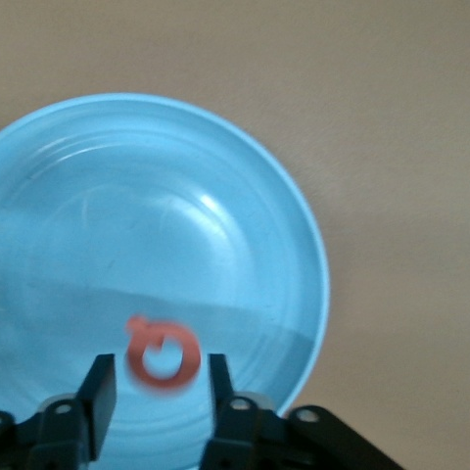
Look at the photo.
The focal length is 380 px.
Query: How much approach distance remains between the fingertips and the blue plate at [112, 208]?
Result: Approx. 4.0 cm
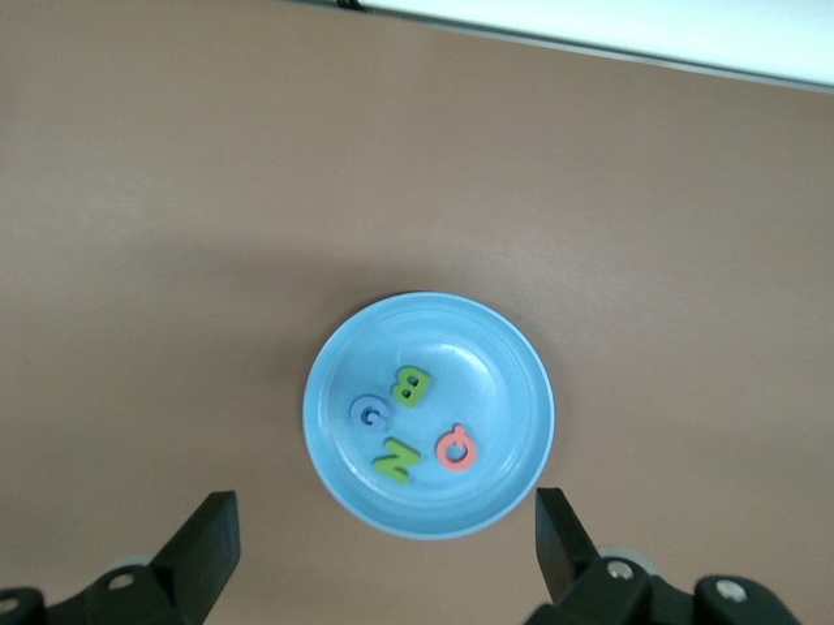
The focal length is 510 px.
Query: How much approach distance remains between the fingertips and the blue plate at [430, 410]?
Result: Approx. 24.8 cm
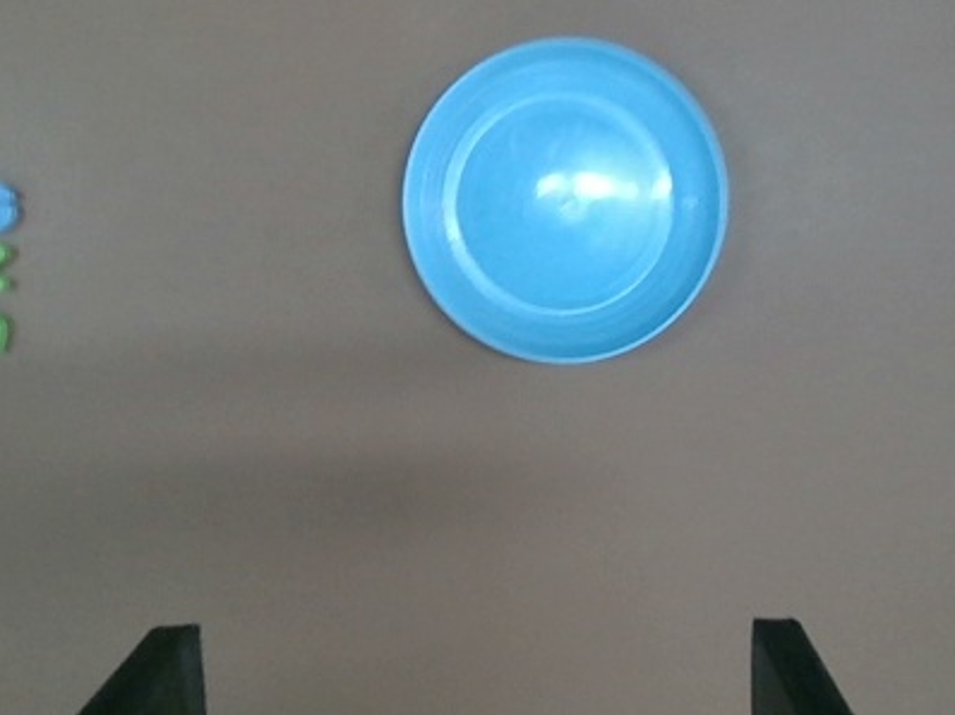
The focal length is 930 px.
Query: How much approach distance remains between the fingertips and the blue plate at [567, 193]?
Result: Approx. 43.4 cm
